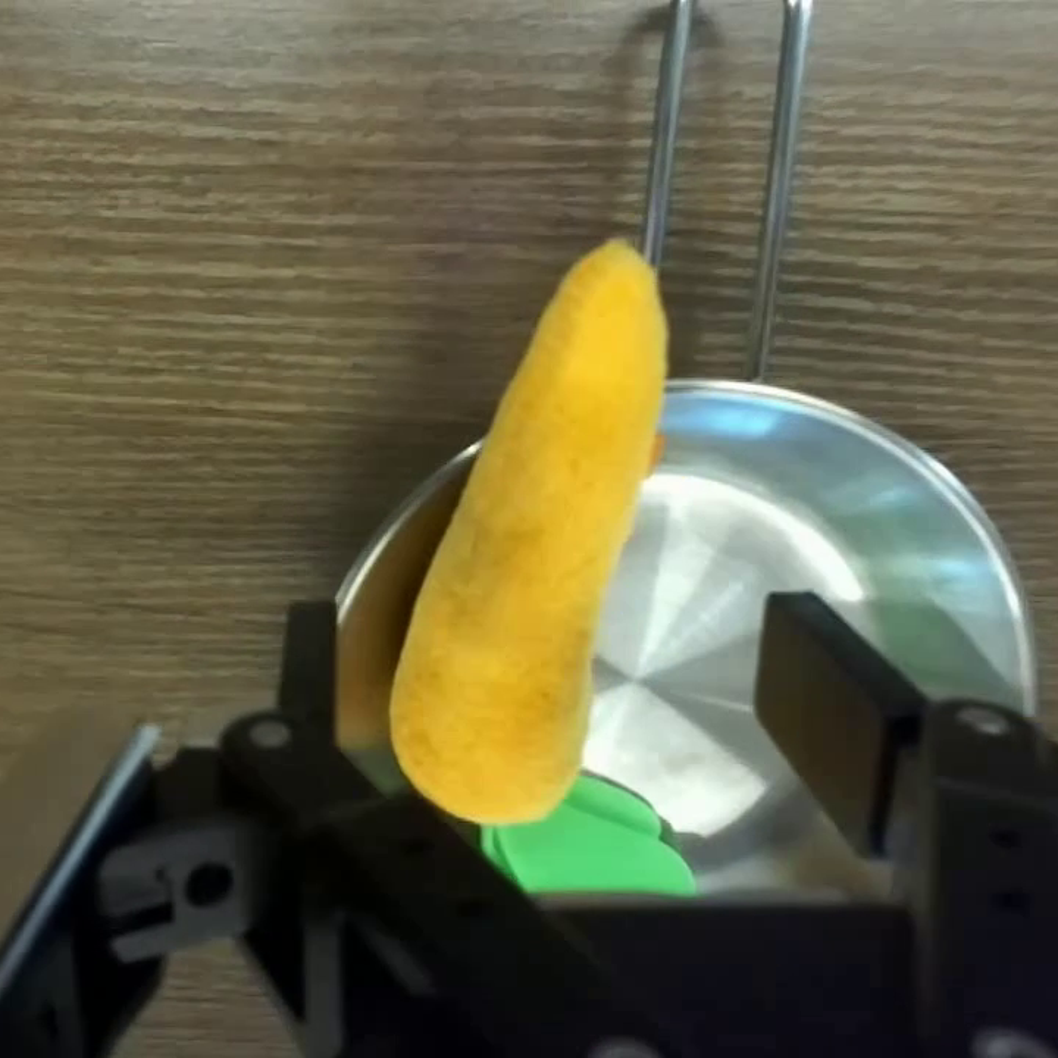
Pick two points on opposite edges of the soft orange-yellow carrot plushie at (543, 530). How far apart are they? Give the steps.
Real size: about 2.8 cm
Endpoints: (456, 509), (620, 549)
Size in the image = sqrt((620 - 456)^2 + (549 - 509)^2) = 169 px
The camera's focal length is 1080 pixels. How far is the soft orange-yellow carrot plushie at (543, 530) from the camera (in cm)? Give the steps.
Distance from the camera = focal length * real size / size in the image = 1080 * 2.8 / 169 = 17.9 cm
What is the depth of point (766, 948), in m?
0.090
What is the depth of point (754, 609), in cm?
22.2
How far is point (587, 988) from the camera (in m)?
0.074
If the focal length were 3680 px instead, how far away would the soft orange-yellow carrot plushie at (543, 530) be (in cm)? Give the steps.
Distance from the camera = focal length * real size / size in the image = 3680 * 2.8 / 169 = 61.0 cm
